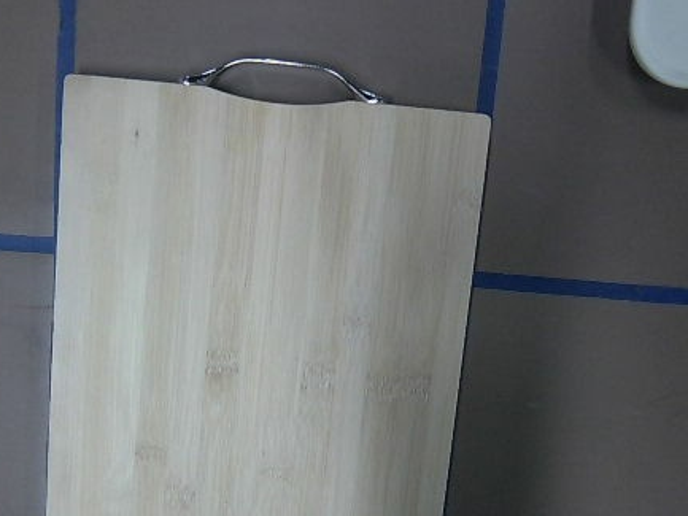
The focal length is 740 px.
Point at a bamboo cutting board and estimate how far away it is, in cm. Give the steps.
Location: (266, 259)
Opposite edges: (53, 345), (456, 385)
Apparent size = √((456 - 53)² + (385 - 345)²) = 405 px
Actual size ≈ 24.3 cm
Depth = focal length · actual size / apparent size = 740 · 24.3 / 405 = 44.4 cm
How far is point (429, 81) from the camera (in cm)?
42.4
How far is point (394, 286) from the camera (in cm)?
43.3
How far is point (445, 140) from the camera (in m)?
0.420
